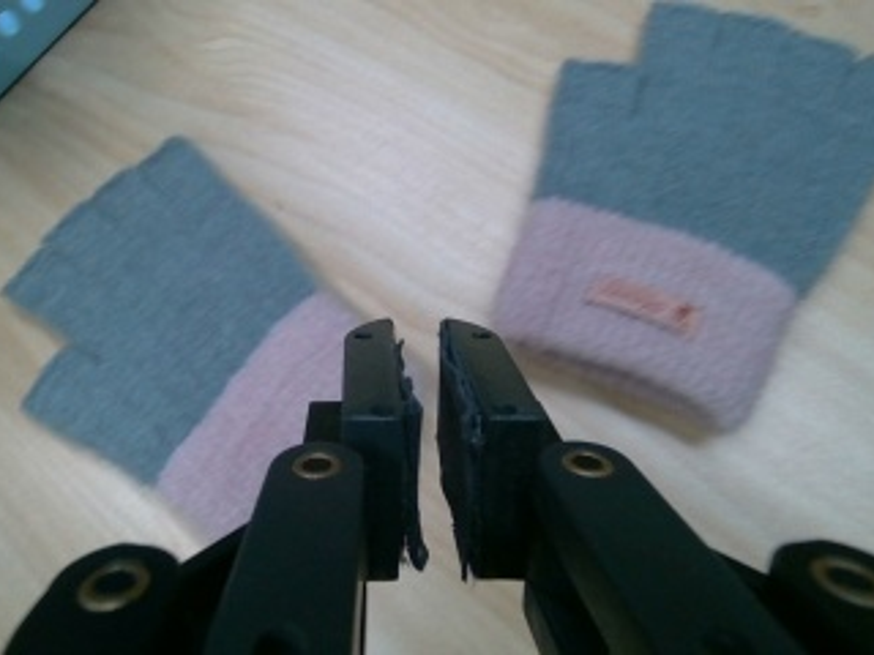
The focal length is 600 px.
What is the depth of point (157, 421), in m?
0.203
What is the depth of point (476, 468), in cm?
7.7
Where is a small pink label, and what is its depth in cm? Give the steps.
Pixel: (615, 293)
Edges: (593, 285), (698, 322)
Size in pixels = sqrt((698 - 593)^2 + (322 - 285)^2) = 111 px
Real size: about 3.2 cm
Depth = focal length * real size / size in pixels = 600 * 3.2 / 111 = 17.3 cm
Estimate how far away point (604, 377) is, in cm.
18.2
